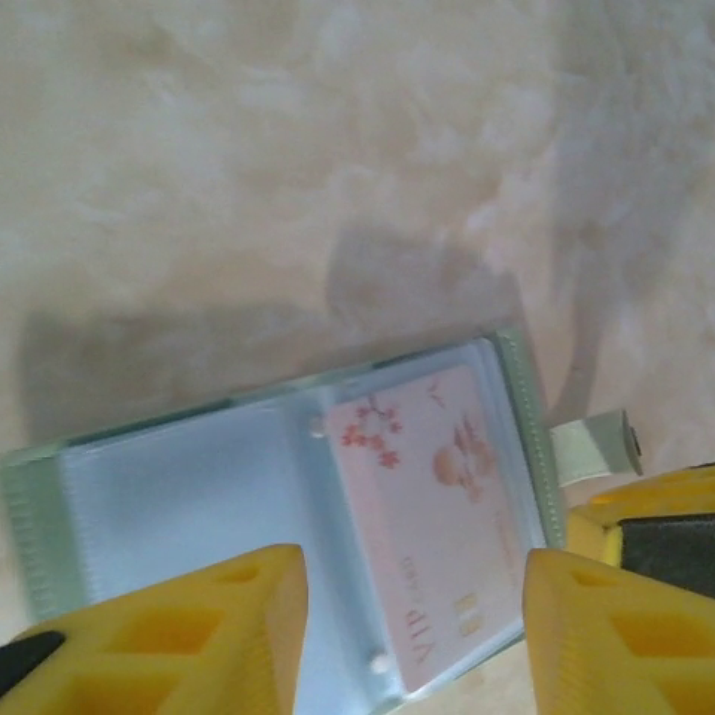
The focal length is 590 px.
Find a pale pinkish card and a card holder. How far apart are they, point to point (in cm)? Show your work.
Pale pinkish card: at (414, 455), depth ≈ 18.3 cm
Card holder: at (414, 492), depth ≈ 18.0 cm
Offset in the image plane ≈ 1.1 cm
Depth offset = 18.3 - 18.0 = 0.3 cm
Distance = sqrt(offset in the image plane^2 + depth offset^2) = sqrt(1.1^2 + 0.3^2) = 1.1 cm
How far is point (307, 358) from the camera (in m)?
0.180
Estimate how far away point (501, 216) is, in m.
0.219
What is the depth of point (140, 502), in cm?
14.8
